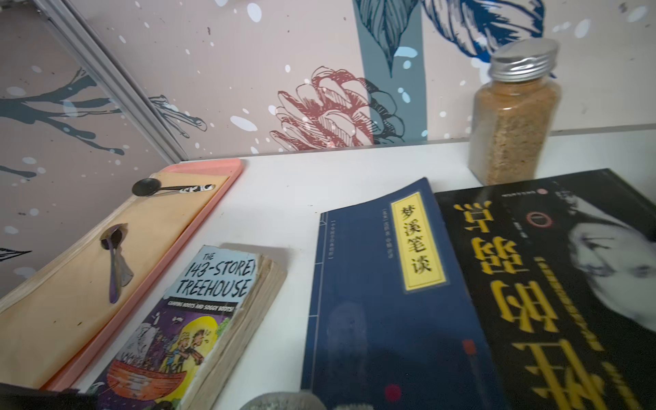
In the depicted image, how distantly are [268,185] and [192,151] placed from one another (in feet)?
1.026

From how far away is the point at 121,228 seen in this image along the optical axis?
0.422 metres

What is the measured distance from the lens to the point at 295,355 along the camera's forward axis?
0.666 feet

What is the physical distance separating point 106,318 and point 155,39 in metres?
0.460

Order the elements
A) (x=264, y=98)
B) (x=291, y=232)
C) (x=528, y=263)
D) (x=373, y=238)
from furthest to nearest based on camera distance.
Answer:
1. (x=264, y=98)
2. (x=291, y=232)
3. (x=373, y=238)
4. (x=528, y=263)

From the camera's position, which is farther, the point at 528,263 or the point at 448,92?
the point at 448,92

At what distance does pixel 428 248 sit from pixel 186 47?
1.721 feet

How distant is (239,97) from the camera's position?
46.7cm

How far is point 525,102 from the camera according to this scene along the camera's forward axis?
205mm

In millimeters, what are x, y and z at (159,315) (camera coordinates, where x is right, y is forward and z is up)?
(-171, 235, -98)

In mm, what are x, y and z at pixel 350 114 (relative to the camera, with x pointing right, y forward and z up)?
(46, 425, 169)

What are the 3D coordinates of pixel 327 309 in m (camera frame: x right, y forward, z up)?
(0.002, 0.208, -0.081)

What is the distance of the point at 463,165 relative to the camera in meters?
0.336

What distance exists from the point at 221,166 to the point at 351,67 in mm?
332

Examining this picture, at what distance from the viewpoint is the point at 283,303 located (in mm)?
242

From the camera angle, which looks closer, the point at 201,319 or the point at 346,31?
the point at 201,319

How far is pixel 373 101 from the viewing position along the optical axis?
0.397 metres

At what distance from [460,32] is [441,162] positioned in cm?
15.8

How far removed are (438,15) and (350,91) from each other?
150mm

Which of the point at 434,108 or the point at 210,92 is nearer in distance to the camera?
the point at 434,108

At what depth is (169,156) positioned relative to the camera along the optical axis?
62.5 cm

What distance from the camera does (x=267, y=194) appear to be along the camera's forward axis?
41.8 cm

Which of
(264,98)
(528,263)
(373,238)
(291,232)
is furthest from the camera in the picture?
(264,98)
